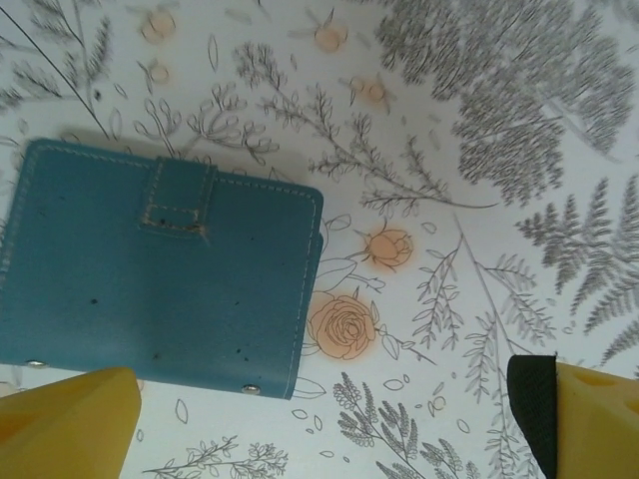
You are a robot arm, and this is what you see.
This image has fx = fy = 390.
Depth estimate for the teal pencil case at pixel column 161, row 280, please. Close to 13.4 cm.
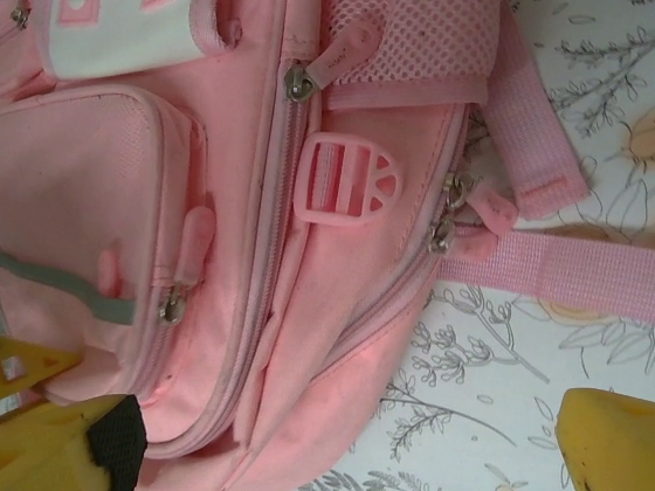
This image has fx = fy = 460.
Depth estimate for the side zipper pulls at pixel column 441, row 237, please. Close to 16.4 cm.
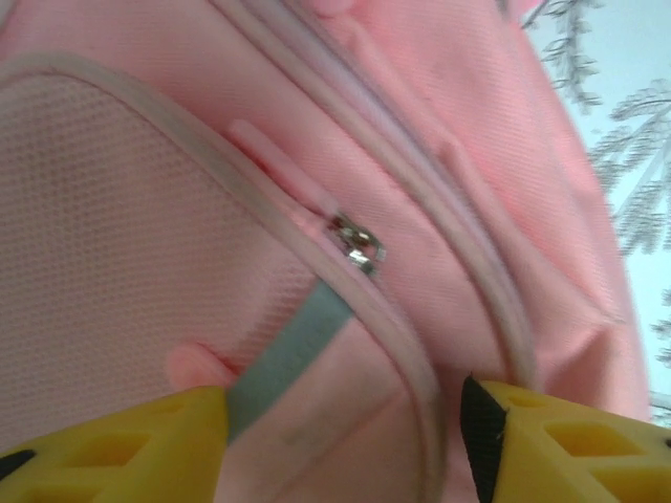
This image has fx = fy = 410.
Depth estimate for the metal zipper slider at pixel column 356, row 246, please. Close to 8.6 cm.
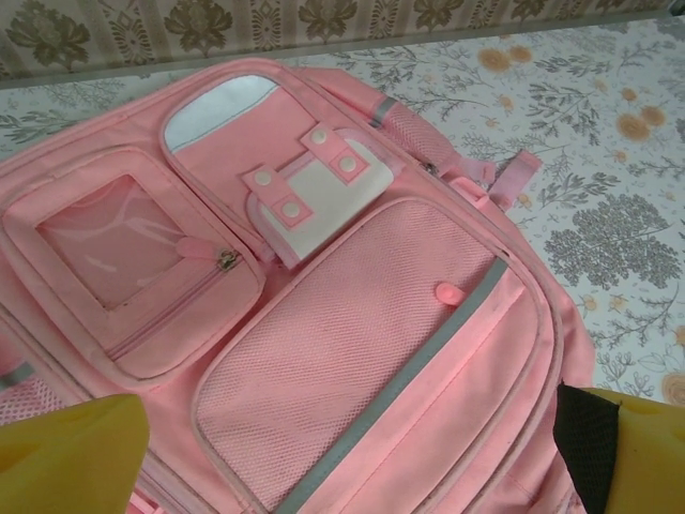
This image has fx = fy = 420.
Depth estimate for the student bag at pixel column 353, row 353, please. Close to 27.2 cm.
